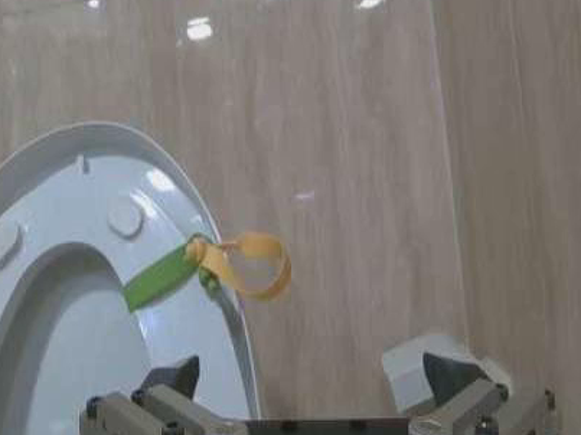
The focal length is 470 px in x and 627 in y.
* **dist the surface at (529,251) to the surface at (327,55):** 36.5 cm.
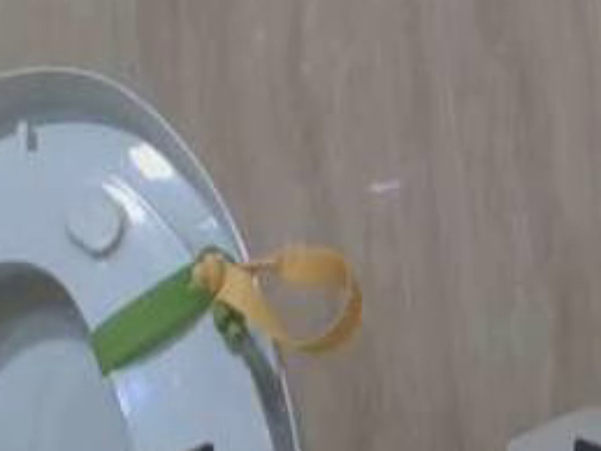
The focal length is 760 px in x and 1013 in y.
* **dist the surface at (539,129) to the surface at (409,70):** 13.0 cm.
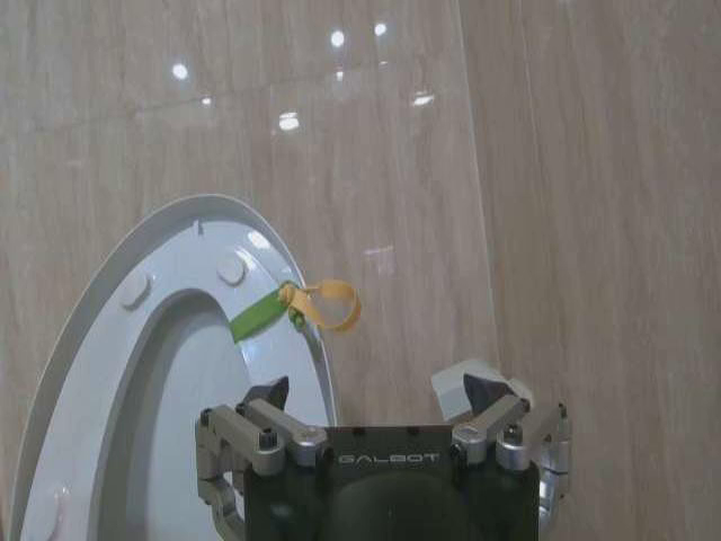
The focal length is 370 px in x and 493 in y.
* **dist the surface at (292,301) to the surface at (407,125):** 43.7 cm.
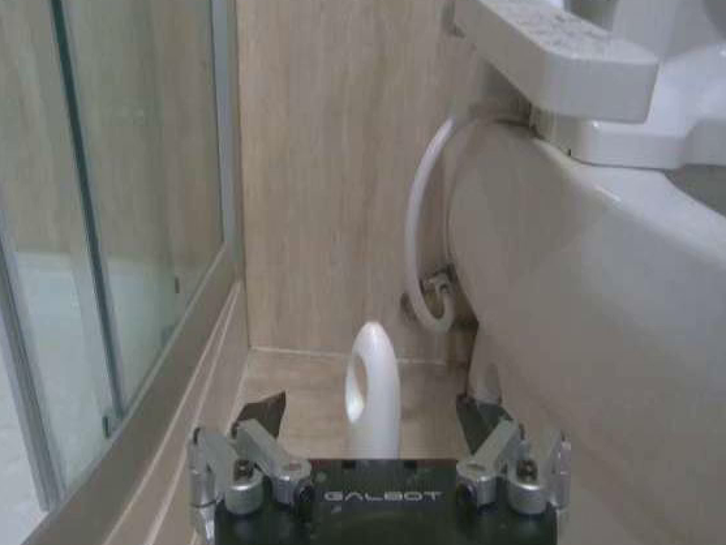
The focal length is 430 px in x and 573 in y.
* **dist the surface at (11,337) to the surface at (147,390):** 20.2 cm.
